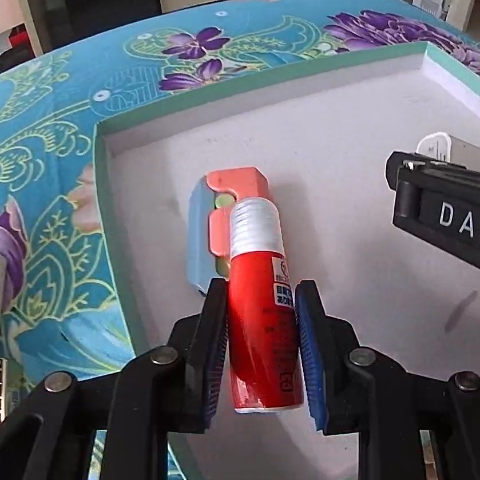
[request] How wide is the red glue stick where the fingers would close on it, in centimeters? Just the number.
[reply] 2
